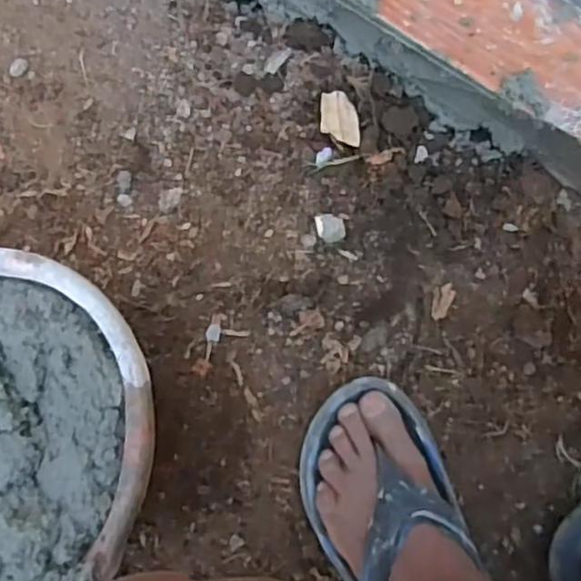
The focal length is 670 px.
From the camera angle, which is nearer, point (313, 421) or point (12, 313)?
point (12, 313)

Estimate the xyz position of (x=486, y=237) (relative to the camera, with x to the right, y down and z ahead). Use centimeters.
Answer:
(17.4, -4.7, 58.5)

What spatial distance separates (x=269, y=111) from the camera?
1.905ft

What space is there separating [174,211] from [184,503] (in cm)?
23.9

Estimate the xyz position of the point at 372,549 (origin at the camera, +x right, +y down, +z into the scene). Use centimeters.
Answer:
(6.2, 19.1, 51.4)

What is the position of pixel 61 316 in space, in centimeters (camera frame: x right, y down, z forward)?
(-14.4, 1.5, 43.6)

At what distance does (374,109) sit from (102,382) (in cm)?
32.5

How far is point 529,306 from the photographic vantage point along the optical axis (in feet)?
1.918

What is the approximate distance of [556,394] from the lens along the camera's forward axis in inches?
22.86

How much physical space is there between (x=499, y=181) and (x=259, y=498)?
0.339 meters

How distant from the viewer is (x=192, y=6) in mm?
586

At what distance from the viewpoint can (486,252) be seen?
0.586 m

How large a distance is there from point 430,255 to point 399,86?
0.156 m

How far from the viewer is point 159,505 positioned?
22.55 inches

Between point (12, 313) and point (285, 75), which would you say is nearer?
point (12, 313)

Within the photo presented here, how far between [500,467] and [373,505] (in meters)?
0.127

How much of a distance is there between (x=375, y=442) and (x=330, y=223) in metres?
0.186

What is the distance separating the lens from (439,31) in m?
0.516

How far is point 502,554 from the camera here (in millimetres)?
582

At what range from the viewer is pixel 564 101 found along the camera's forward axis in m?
0.515
